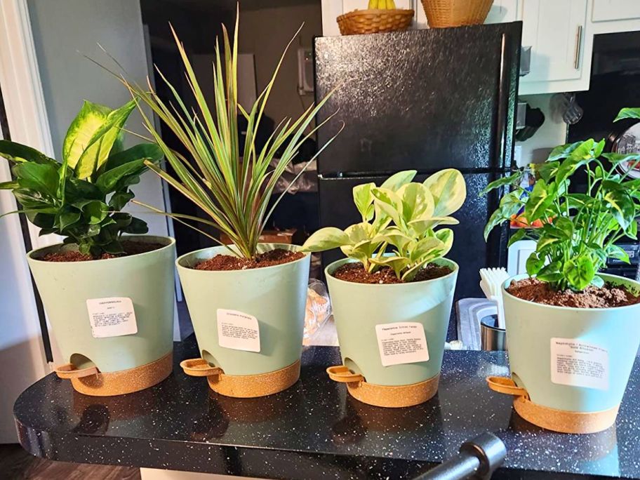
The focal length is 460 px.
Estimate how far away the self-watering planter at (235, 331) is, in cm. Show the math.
Endpoints: (233, 245), (233, 397)
Actual span ≈ 20.7 cm
Apparent span = 397 - 245 = 152 px
Depth = focal length * actual span / apparent span = 460 * 20.7 / 152 = 62.6 cm
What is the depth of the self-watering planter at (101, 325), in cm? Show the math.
Endpoints: (121, 236), (121, 395)
Actual span ≈ 22.6 cm
Apparent span = 395 - 236 = 159 px
Depth = focal length * actual span / apparent span = 460 * 22.6 / 159 = 65.4 cm
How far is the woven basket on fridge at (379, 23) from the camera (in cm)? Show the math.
Endpoints: (337, 24), (413, 18)
Actual span ≈ 27.8 cm
Apparent span = sqrt((413 - 337)^2 + (24 - 18)^2) = 76 px
Depth = focal length * actual span / apparent span = 460 * 27.8 / 76 = 168.3 cm
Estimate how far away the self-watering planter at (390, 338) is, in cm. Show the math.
Endpoints: (352, 259), (352, 397)
Actual span ≈ 17.6 cm
Apparent span = 397 - 259 = 138 px
Depth = focal length * actual span / apparent span = 460 * 17.6 / 138 = 58.7 cm
